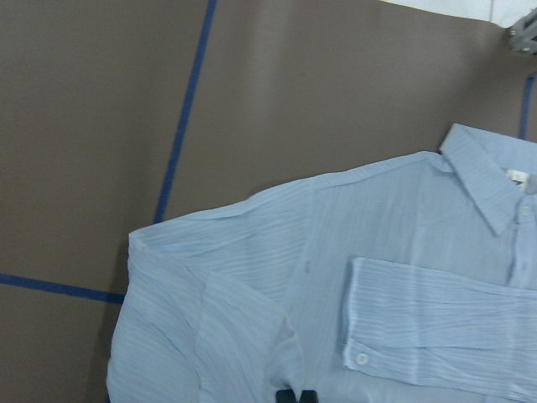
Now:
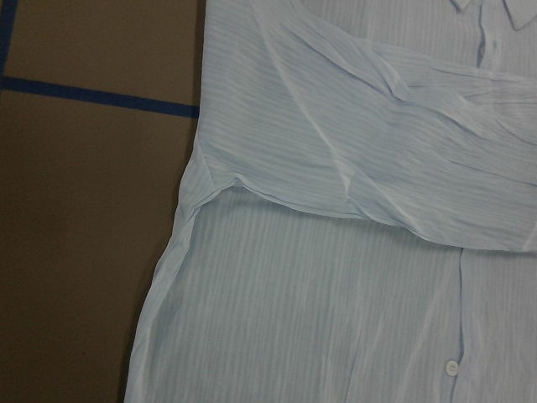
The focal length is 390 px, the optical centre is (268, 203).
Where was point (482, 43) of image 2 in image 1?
[513, 264]
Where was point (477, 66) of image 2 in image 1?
[506, 285]
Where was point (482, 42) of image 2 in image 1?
[513, 263]
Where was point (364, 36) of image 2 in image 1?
[409, 261]
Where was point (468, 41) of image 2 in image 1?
[500, 263]
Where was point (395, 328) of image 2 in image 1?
out of view
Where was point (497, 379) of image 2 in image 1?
out of view
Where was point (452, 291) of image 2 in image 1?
out of view
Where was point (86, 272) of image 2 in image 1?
out of view
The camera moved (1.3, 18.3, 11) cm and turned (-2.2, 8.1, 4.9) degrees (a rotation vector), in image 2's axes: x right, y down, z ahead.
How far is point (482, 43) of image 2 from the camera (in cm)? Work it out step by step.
Match in image 1: (513, 264)
Lens distortion: small
Corrected for the turn = (513, 264) rotated by (2.2, -8.1, -4.9) degrees = (444, 228)
Shift in y = 228 − 43 = 185 px
Pixels from centre = 228 − 203 = 25 px
Depth = (focal length × move down − pixels from centre × move ahead) ÷ shift = (390 × 18.3 − 25 × 11) ÷ 185 = (7137 − 275) ÷ 185 = 6862 ÷ 185 = 37.1 cm
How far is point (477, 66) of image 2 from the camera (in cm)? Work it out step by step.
Match in image 1: (506, 285)
Lens distortion: small
Corrected for the turn = (506, 285) rotated by (2.2, -8.1, -4.9) degrees = (440, 247)
Shift in y = 247 − 66 = 181 px
Pixels from centre = 247 − 203 = 44 px
Depth = (focal length × move down − pixels from centre × move ahead) ÷ shift = (390 × 18.3 − 44 × 11) ÷ 181 = (7137 − 484) ÷ 181 = 6653 ÷ 181 = 36.8 cm
